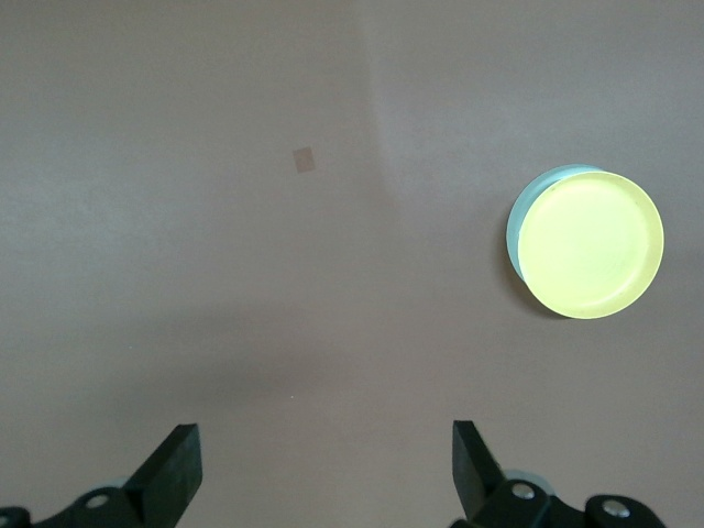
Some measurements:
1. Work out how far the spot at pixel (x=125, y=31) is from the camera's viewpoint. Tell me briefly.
The spot at pixel (x=125, y=31) appears at a camera distance of 53.3 cm.
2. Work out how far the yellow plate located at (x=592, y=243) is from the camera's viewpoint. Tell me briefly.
The yellow plate located at (x=592, y=243) appears at a camera distance of 55.5 cm.
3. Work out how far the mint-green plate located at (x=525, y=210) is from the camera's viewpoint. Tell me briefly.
The mint-green plate located at (x=525, y=210) appears at a camera distance of 54.4 cm.
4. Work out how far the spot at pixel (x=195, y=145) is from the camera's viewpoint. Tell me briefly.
The spot at pixel (x=195, y=145) appears at a camera distance of 54.8 cm.
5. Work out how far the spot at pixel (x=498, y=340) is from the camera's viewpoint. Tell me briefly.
The spot at pixel (x=498, y=340) appears at a camera distance of 57.8 cm.
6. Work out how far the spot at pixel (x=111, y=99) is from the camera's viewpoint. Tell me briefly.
The spot at pixel (x=111, y=99) appears at a camera distance of 54.2 cm.
